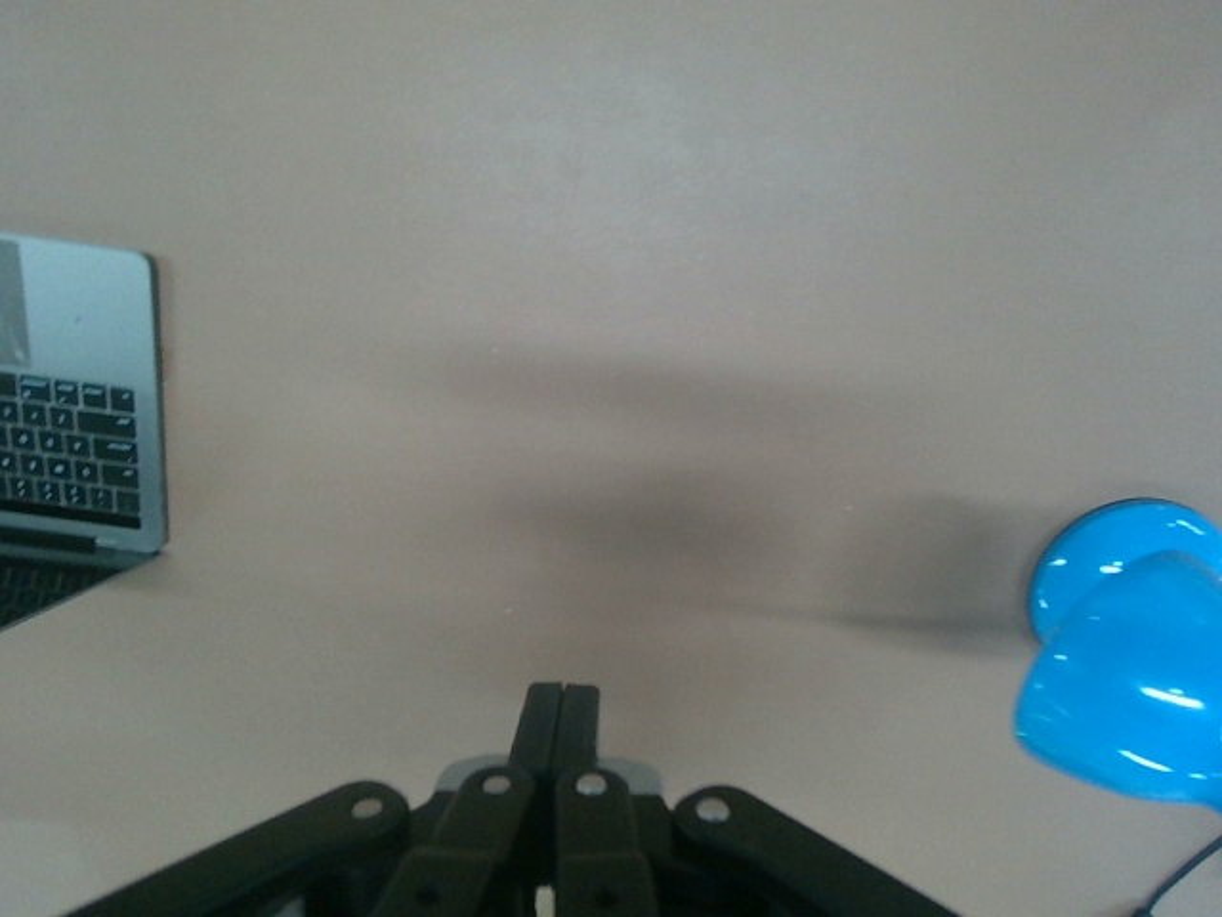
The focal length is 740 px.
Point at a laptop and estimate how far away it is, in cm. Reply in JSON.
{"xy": [83, 453], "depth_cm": 50.9}
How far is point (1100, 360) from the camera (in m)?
0.487
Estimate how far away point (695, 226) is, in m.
0.469
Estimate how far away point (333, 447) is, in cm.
51.4
